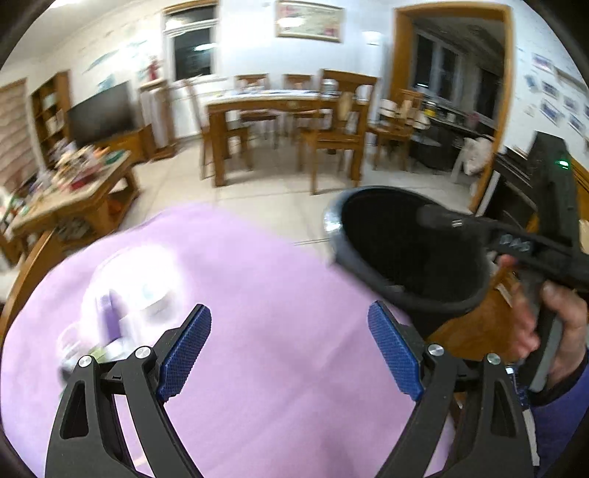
(1) What's the distance to the surface at (456, 110) from the camera position in feet?
Solution: 8.7
(2) Locate the bin with one point.
Solution: (383, 243)
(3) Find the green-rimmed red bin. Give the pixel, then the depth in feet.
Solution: Not found.
